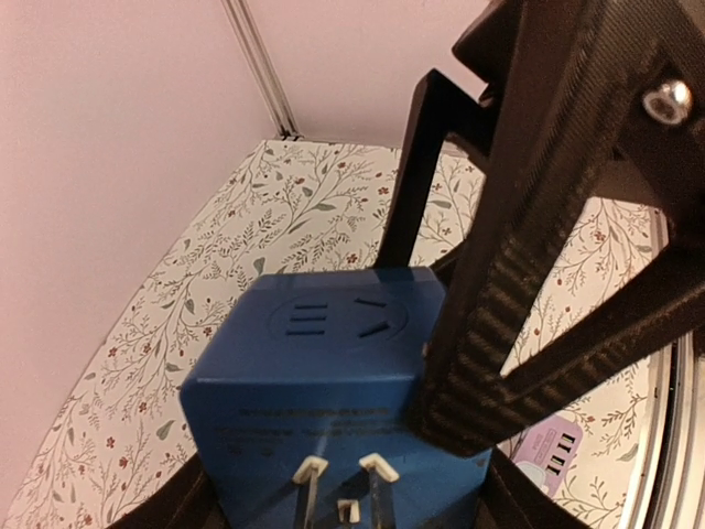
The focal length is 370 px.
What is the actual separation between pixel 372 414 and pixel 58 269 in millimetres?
553

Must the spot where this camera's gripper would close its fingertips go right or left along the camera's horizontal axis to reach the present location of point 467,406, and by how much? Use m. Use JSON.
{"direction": "right", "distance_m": 0.019}

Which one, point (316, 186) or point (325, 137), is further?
point (325, 137)

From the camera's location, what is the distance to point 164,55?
0.490 meters

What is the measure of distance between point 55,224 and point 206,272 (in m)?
0.240

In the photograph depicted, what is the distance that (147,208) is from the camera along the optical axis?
0.543 m

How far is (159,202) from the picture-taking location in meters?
0.562

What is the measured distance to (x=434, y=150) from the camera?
0.366ft

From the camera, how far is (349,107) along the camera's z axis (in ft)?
2.207

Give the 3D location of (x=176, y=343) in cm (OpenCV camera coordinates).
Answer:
(-23.5, 11.5, 46.9)

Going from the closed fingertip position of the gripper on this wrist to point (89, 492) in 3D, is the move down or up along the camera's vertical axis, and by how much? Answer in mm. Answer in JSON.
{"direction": "down", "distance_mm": 257}

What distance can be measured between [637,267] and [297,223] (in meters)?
0.469

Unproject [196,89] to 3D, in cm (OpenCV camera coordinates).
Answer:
(-26.2, -29.0, 56.6)

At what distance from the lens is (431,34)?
48.3 cm

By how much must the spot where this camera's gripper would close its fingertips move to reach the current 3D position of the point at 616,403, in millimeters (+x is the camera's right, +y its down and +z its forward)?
(263, 90, 195)

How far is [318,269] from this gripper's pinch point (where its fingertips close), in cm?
39.8

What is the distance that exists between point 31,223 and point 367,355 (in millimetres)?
530

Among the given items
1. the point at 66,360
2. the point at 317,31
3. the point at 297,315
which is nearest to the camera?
the point at 297,315

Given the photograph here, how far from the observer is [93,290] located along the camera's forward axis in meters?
0.480

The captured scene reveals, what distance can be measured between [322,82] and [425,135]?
0.618m

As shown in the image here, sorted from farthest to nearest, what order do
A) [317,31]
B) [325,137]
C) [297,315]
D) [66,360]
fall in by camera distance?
[325,137], [317,31], [66,360], [297,315]

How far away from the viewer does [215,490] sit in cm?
7.1

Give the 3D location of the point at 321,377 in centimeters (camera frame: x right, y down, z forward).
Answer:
(-0.5, 2.0, 6.0)

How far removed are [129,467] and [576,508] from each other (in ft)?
1.627

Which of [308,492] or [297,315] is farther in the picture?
[297,315]

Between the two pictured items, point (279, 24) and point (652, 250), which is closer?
point (652, 250)

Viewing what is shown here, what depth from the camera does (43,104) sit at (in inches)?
13.73
